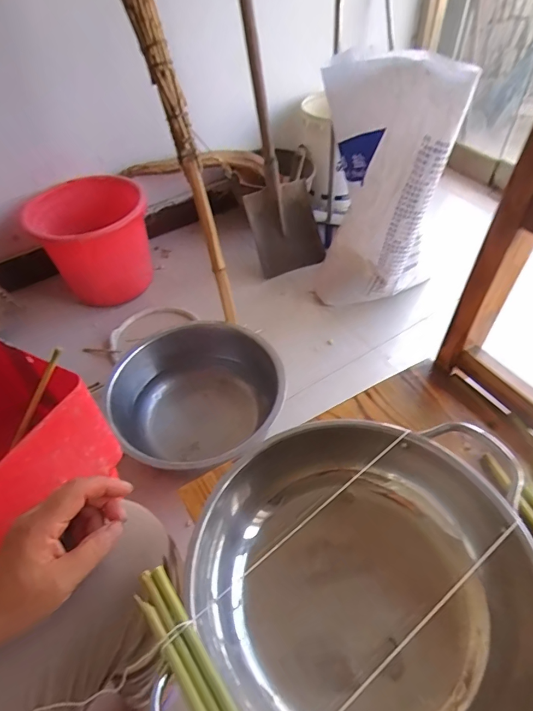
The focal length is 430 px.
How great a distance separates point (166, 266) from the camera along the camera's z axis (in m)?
1.438

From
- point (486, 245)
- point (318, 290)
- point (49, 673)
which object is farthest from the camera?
point (318, 290)

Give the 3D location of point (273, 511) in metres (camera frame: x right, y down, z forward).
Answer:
(0.007, 0.151, 0.413)

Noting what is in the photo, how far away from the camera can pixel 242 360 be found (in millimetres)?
1087

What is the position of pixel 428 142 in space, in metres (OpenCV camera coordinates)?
(0.332, -0.436, 0.875)

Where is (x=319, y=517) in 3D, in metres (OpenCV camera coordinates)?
(0.053, 0.162, 0.429)

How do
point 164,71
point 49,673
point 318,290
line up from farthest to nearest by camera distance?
point 318,290
point 164,71
point 49,673

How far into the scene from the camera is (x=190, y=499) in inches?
17.92

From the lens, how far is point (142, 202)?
1.147m

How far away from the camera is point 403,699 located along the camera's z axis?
328mm

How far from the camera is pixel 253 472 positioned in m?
0.400

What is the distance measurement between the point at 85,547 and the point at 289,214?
1.215 meters

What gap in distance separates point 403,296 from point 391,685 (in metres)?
1.069

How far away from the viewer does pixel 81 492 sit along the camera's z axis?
0.338 meters

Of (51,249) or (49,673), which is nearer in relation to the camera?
(49,673)

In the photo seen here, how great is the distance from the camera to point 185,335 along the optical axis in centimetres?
103.2

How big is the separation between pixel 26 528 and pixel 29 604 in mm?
51

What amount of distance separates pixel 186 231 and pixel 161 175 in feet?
0.693

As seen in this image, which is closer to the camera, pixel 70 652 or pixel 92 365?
pixel 70 652

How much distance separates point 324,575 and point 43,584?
9.27 inches

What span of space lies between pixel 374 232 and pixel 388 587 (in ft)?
2.881

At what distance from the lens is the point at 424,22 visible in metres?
1.729

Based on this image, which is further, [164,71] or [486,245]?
[164,71]
